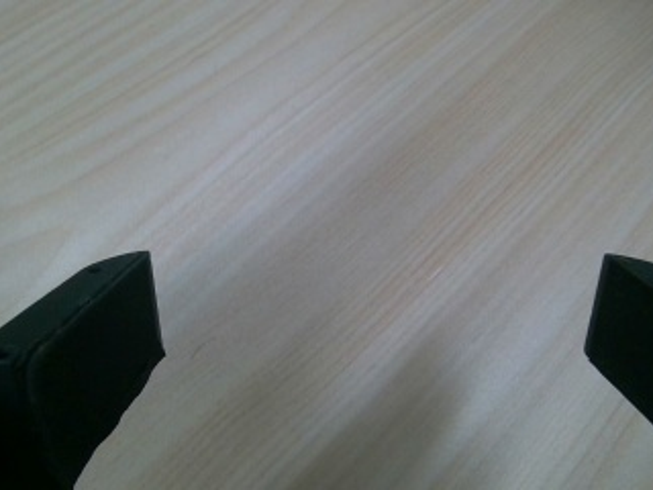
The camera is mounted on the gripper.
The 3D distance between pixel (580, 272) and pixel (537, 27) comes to 4.4 inches.
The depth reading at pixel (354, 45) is 7.0 inches.
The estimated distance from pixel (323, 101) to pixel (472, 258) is 3.1 inches.
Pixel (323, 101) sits 6.6 inches from the camera.
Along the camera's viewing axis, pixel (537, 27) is 7.5 inches out.
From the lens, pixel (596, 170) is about 6.5 inches away.
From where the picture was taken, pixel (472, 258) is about 5.9 inches away.
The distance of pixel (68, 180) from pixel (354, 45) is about 4.6 inches.
